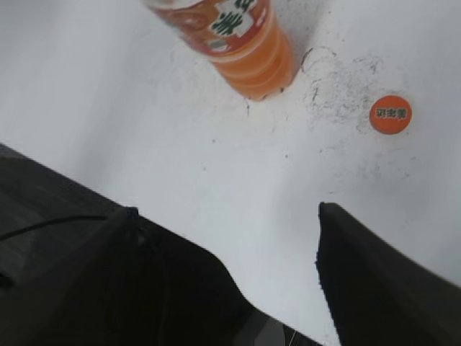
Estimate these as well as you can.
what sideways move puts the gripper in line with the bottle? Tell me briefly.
Probably 0.008m to the right.

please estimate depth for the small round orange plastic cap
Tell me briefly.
The small round orange plastic cap sits about 0.264m away.

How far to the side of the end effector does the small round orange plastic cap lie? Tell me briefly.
Estimate: 0.123m to the right.

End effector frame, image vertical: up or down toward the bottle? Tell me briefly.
Move up in the image.

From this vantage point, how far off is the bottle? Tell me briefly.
The depth is 0.187m.

